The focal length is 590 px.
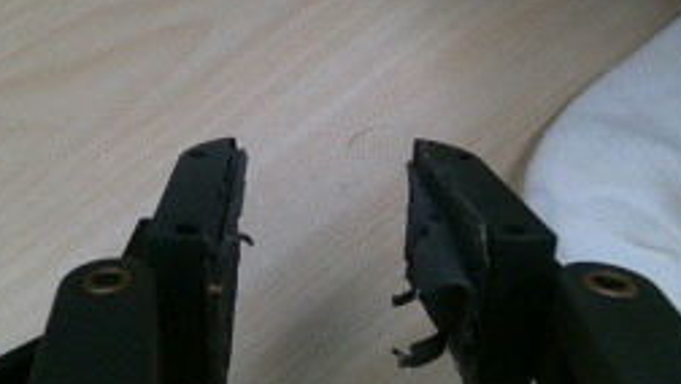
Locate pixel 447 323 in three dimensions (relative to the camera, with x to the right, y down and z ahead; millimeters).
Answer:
(15, 19, 87)

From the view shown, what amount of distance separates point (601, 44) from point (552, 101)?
0.086ft

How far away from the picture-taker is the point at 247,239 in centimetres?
14.1

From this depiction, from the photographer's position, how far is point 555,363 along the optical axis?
0.077 m

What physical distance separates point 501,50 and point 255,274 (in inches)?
3.73

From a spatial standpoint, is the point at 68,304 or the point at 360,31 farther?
the point at 360,31

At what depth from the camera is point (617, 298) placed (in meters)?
0.072

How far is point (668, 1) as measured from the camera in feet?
0.595

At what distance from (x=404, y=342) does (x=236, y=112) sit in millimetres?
74

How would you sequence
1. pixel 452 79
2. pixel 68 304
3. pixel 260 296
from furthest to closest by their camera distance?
pixel 452 79
pixel 260 296
pixel 68 304

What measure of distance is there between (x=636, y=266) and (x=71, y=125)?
144 mm

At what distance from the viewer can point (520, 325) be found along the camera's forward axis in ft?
0.261

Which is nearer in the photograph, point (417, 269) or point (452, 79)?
point (417, 269)

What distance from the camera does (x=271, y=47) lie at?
0.169 m

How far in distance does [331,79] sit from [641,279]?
0.105 m

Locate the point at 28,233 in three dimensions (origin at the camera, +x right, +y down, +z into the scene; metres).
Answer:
(-0.079, 0.011, 0.141)

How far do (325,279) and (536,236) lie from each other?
0.228 feet

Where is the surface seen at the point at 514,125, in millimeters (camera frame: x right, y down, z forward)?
(45, -18, 159)

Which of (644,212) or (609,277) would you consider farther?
(644,212)

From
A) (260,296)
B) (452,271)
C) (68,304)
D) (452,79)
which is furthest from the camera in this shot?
(452,79)

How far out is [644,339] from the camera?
0.065 metres

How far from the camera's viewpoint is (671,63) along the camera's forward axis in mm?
167

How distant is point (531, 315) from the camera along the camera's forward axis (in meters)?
0.079
